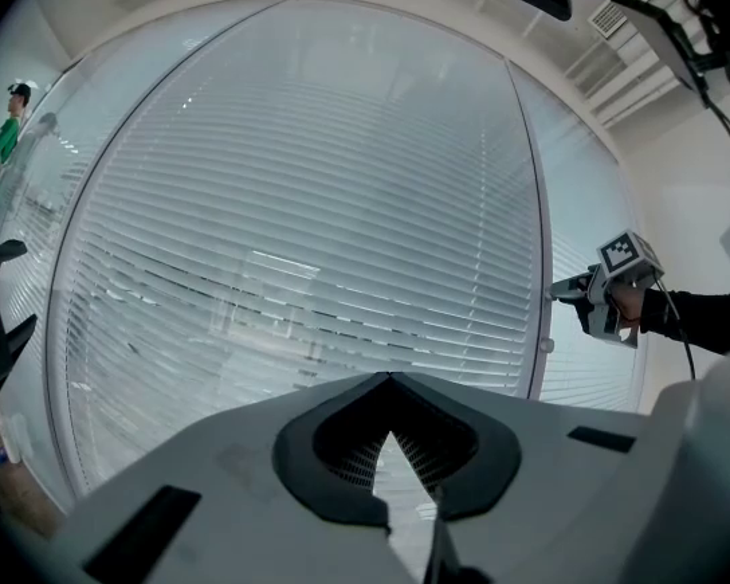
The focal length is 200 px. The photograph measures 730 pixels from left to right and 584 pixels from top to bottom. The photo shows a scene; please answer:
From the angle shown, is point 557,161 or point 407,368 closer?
point 407,368

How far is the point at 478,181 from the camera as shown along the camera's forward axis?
33.0 centimetres

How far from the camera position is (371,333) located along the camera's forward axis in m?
0.270

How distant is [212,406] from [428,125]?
2.002 ft

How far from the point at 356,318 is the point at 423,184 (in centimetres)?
24.7

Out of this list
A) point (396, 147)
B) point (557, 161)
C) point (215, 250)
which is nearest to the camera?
point (215, 250)

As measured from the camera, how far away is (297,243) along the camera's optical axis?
264 mm

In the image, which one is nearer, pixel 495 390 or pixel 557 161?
pixel 495 390

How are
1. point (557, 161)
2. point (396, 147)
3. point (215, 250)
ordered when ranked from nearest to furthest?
point (215, 250) < point (396, 147) < point (557, 161)

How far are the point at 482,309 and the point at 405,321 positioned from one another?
0.458 feet

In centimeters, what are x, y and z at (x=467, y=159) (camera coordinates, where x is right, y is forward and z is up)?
(20.9, 33.3, 27.3)

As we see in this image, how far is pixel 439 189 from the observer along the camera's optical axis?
0.310 meters

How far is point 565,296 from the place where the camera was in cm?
26.2

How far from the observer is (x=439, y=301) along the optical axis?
291mm

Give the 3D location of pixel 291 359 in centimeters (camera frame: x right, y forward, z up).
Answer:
(-9.4, 25.2, -8.7)

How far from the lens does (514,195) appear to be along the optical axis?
13.69 inches

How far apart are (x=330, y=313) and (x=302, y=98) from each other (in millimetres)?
410

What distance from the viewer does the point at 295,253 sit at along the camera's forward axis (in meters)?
0.262

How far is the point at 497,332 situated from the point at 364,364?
0.767 feet

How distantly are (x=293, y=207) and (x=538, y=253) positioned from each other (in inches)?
19.29

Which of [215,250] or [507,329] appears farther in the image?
[507,329]

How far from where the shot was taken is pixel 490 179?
338 mm

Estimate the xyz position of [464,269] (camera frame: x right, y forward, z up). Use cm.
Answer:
(16.3, 30.4, 3.6)
